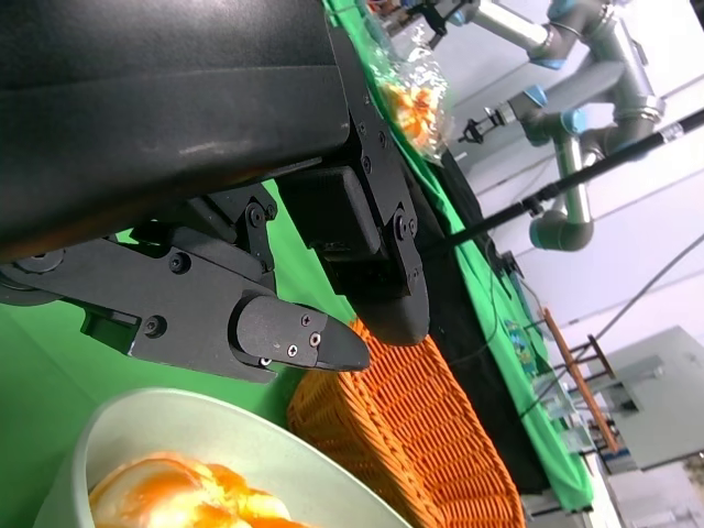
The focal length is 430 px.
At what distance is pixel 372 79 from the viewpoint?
0.813m

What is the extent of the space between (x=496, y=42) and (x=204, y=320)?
181.0 cm

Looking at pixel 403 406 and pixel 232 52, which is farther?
pixel 403 406

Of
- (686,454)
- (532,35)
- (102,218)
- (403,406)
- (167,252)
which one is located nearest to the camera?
(102,218)

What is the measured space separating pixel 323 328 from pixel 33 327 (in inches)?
6.83

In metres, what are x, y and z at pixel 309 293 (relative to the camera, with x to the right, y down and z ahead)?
(-0.054, 0.031, 0.463)

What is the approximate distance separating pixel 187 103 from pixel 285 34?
0.025m

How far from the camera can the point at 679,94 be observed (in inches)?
61.58

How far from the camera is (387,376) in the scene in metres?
0.457

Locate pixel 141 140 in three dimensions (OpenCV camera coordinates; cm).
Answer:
(-2.7, -1.5, 5.3)

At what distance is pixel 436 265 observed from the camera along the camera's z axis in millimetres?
860

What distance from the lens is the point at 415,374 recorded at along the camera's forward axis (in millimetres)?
460

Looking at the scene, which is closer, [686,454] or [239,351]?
[239,351]

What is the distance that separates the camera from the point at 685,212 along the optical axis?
1.743 meters

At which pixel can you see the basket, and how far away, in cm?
(428, 430), 46.2 cm

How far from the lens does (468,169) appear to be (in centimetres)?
158.1

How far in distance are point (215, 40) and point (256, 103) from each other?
0.011 m

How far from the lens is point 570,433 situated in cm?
95.2
